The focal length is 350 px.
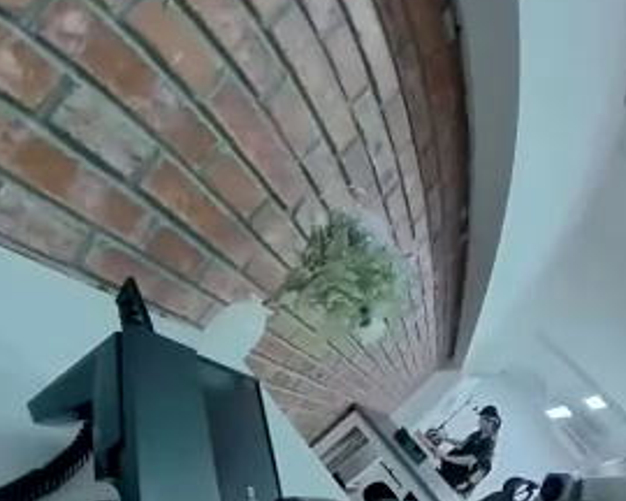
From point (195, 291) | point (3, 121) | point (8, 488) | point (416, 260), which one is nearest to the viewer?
point (8, 488)

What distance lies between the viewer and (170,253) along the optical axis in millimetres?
445

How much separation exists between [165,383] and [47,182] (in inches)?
11.13

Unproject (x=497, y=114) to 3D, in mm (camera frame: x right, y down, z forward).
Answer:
(359, -265, 689)

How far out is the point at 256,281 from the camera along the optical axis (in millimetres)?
607

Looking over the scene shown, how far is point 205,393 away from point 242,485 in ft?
0.172

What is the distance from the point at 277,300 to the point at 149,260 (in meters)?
0.175

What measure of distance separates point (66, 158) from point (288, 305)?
30.6 centimetres

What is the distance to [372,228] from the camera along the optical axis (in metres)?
0.444

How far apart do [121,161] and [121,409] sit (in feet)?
1.009

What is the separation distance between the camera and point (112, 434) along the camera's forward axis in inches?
4.13

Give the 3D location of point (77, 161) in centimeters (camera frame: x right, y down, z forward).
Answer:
(-22.5, -10.1, 30.3)

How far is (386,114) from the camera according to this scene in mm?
623

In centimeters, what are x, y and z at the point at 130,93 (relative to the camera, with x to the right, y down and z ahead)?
(-16.8, -16.5, 31.6)

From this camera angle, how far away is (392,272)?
43.2 centimetres

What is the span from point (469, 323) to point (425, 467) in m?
0.785

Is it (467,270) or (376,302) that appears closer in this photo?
(376,302)

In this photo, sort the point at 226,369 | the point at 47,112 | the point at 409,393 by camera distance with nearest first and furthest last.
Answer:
the point at 226,369 → the point at 47,112 → the point at 409,393

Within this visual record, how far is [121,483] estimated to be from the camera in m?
0.093

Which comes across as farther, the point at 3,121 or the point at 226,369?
the point at 3,121

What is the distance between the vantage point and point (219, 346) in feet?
1.283

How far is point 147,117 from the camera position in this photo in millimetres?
339

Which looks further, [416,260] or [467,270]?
[467,270]
